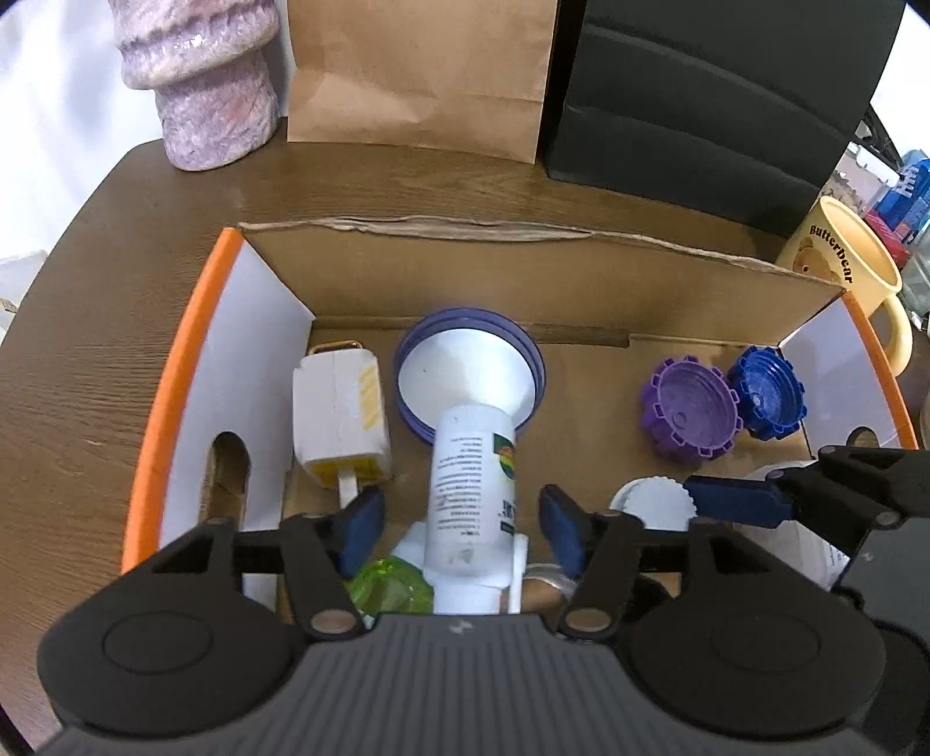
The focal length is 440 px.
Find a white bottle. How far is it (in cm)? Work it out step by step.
Location: (469, 513)
Edge pixels: (427, 506), (514, 513)
Size in pixels = sqrt((514 - 427)^2 + (513 - 506)^2) = 87 px
Physical size ≈ 2.7 cm
Distance from the camera = focal length * physical size / size in pixels = 440 * 2.7 / 87 = 13.7 cm
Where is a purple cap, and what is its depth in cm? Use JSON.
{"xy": [692, 421], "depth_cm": 19.1}
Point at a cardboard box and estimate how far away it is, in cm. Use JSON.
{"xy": [272, 289], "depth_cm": 17.6}
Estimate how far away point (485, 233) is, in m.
0.168
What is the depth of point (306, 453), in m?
0.144
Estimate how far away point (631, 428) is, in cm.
20.2
